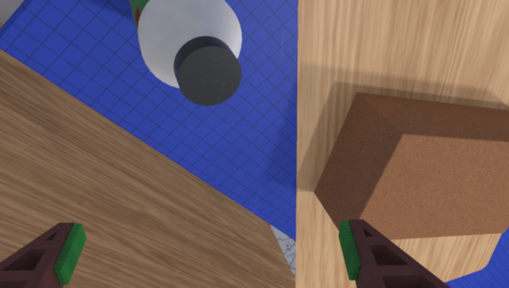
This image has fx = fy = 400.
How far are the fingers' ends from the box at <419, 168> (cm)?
About 30.3 centimetres from the box.

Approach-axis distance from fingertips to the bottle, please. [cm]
8.9 centimetres or so.

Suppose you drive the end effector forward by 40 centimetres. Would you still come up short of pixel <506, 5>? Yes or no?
no

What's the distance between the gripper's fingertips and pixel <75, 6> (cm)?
23.1 centimetres from the fingertips.

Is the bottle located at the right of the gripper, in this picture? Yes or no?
no

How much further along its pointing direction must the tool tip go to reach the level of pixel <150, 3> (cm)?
Roughly 12.9 centimetres.

